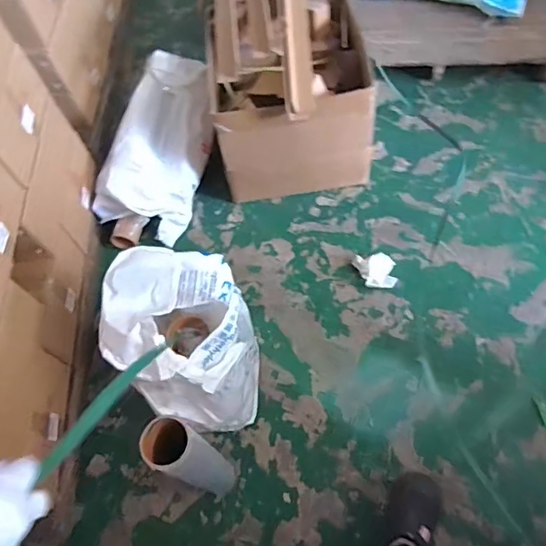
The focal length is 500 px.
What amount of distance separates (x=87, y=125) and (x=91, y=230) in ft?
1.406

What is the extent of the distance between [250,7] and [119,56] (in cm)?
80.4

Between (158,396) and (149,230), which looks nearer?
(158,396)

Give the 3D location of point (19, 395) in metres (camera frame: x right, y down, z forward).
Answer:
(-0.533, 0.257, 1.041)

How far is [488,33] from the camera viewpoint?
1697 millimetres

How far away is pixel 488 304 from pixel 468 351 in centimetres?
16.1

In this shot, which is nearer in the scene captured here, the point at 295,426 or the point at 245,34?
the point at 295,426

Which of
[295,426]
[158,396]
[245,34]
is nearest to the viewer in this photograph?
[158,396]

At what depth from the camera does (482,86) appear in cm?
171.9

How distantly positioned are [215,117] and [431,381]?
2.973ft

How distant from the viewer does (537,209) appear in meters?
1.554

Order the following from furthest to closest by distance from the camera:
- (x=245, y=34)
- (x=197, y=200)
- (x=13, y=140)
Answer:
(x=197, y=200) > (x=245, y=34) > (x=13, y=140)

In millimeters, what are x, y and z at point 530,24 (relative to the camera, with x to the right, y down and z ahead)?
(947, -914, 1821)

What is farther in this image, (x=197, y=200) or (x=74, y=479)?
(x=197, y=200)

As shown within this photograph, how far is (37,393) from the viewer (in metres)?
1.103

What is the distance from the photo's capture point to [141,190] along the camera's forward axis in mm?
1520

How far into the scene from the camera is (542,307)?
138.7 cm

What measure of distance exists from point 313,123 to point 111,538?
3.816 ft

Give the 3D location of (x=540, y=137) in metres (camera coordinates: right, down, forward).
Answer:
(0.880, -0.444, 1.631)

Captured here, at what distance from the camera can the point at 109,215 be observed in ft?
5.054

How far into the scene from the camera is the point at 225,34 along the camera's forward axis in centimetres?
133.3

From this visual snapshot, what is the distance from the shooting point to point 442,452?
1.237m

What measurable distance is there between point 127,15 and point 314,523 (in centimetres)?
194.0
